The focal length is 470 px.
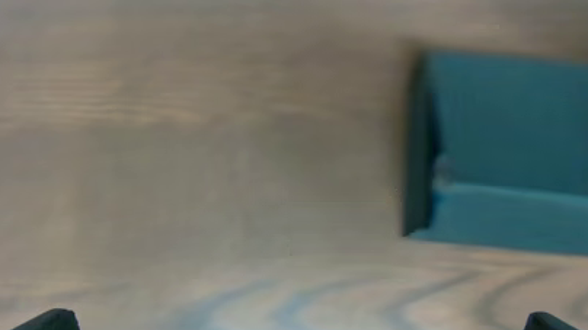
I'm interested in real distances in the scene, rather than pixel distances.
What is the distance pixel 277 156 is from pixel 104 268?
0.723 feet

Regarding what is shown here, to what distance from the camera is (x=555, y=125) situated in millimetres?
427

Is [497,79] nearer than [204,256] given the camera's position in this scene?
Yes

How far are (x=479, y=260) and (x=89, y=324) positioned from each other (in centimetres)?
41.2

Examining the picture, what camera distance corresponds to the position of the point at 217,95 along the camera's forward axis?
1.823ft

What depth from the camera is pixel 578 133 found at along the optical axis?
0.42 metres

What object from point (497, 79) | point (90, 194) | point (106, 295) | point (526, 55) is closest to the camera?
point (497, 79)

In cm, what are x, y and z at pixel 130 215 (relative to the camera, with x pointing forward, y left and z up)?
(51.4, 17.8, -5.6)

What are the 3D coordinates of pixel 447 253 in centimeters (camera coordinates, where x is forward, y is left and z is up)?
(50.1, -16.3, -9.4)

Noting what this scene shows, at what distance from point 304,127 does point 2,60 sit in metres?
0.38

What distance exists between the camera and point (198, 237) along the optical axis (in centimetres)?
50.7

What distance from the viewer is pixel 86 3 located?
0.59 metres

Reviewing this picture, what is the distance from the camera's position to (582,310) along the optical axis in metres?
0.48

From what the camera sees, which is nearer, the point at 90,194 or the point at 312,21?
the point at 90,194

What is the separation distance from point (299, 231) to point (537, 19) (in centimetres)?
39.6

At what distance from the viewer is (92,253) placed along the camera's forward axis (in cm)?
50.3

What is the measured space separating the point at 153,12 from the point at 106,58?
0.08 metres

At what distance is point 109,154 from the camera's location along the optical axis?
21.05 inches

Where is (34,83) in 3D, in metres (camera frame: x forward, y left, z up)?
(0.562, 0.309, 0.097)

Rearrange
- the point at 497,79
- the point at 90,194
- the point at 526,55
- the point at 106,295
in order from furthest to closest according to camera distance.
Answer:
the point at 526,55
the point at 90,194
the point at 106,295
the point at 497,79

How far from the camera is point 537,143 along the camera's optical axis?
1.363ft

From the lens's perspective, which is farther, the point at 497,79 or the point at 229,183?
the point at 229,183

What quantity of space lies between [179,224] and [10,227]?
0.18 metres
